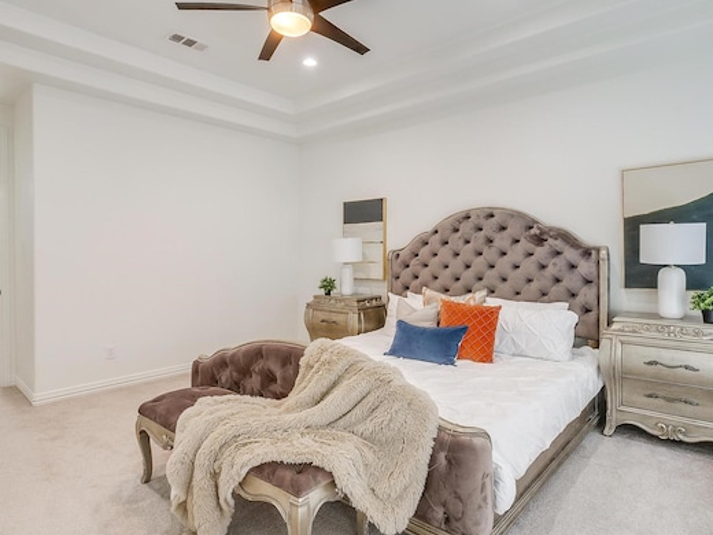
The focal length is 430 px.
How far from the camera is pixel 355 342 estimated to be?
3.72 meters

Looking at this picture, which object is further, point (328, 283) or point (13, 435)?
point (328, 283)

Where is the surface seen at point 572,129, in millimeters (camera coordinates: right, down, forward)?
(1822, -1164, 3666)

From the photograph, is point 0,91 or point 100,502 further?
point 0,91

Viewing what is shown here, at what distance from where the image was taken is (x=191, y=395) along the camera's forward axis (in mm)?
2508

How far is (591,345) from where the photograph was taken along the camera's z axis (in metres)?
3.47

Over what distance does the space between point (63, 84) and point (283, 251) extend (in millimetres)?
2883

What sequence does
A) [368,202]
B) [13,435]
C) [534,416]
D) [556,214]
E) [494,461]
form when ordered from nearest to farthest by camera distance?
[494,461], [534,416], [13,435], [556,214], [368,202]

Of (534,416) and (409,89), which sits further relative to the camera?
(409,89)

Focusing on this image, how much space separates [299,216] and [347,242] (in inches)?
50.9

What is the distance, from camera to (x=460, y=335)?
10.2ft

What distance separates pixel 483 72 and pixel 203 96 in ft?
8.99

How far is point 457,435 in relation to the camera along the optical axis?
176 cm

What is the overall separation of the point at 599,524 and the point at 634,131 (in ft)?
9.20

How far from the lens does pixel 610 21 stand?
9.64 feet

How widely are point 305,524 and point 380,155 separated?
4.04 meters

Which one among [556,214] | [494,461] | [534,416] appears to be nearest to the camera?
[494,461]

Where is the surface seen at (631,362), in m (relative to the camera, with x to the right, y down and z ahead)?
(1.85, 0.64, 2.96)

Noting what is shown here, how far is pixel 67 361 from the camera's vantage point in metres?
3.88

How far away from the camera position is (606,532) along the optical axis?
2.03 meters

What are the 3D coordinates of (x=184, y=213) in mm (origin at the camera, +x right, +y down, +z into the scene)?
(-1861, -586, 4648)

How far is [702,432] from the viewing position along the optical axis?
2739 mm

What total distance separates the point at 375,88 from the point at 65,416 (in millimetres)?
3924
